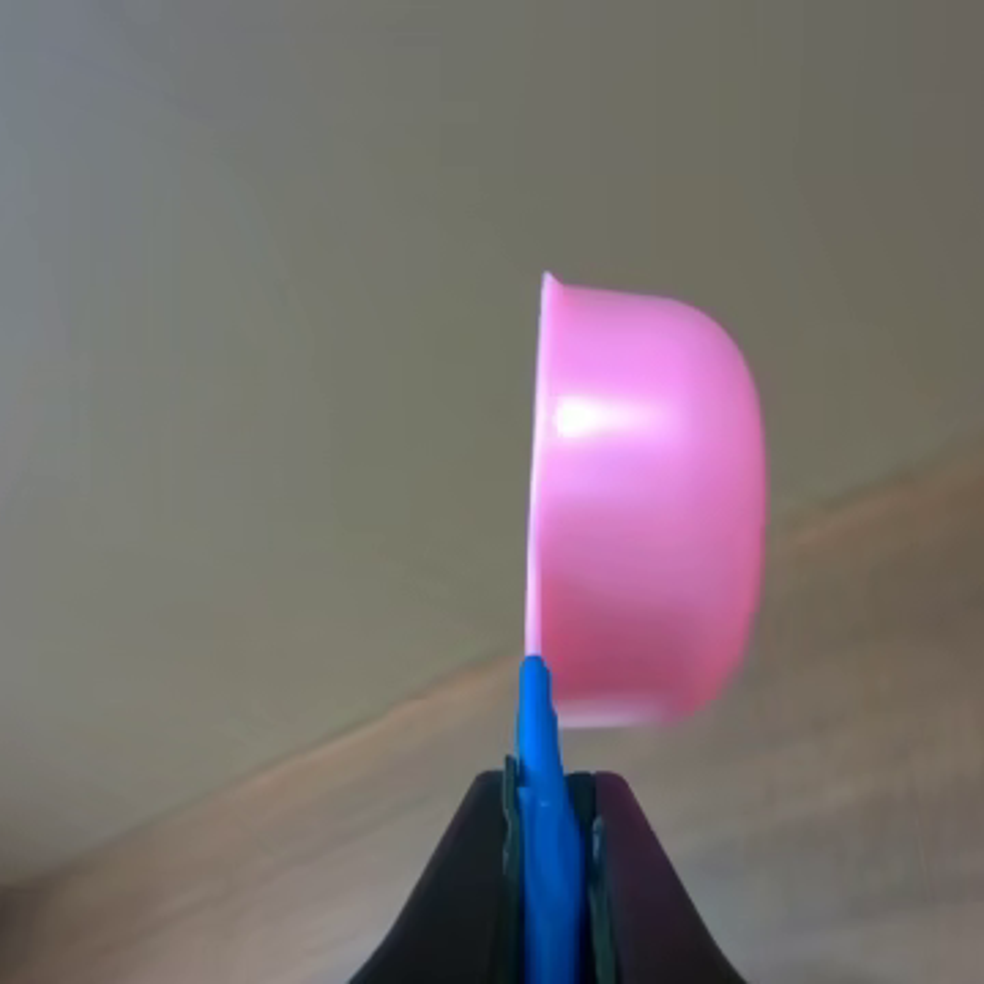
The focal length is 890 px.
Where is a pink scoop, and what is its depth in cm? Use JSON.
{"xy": [646, 523], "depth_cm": 11.5}
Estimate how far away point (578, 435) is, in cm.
11.7
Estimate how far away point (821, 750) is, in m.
0.428
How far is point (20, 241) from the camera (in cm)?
42.6
